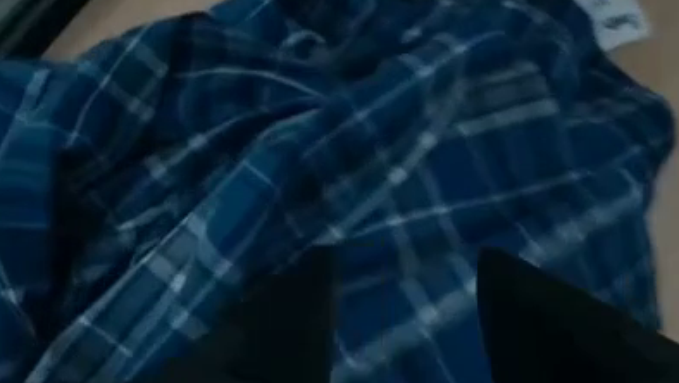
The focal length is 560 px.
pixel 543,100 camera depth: 21 cm
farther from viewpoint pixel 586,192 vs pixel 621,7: pixel 621,7
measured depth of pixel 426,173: 19 cm
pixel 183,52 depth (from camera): 22 cm
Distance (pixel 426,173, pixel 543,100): 6 cm
